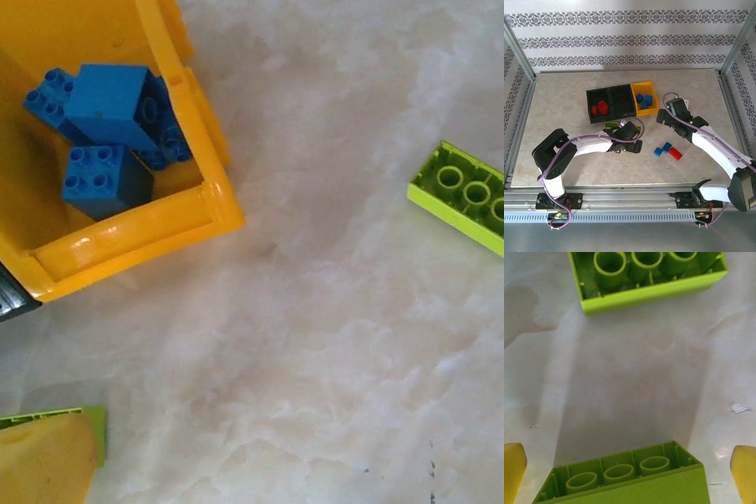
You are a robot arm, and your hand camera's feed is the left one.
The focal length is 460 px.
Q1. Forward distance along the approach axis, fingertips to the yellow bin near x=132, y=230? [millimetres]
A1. About 150 mm

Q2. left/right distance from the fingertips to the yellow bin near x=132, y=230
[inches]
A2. Left: 3.8 in

